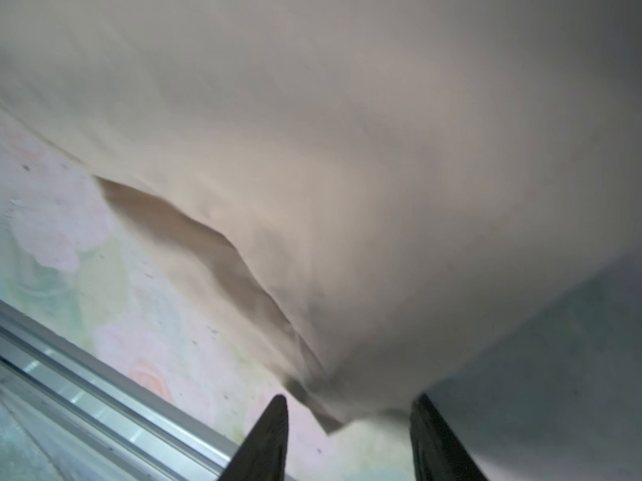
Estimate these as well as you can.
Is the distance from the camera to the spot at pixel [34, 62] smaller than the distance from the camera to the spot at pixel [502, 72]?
no
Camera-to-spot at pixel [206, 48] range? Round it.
roughly 8 centimeters
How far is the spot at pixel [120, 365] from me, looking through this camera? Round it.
roughly 15 centimeters
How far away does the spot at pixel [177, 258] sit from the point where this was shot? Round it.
roughly 11 centimeters
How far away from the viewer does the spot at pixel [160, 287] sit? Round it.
roughly 12 centimeters
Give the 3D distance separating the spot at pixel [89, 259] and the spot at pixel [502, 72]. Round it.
roughly 18 centimeters
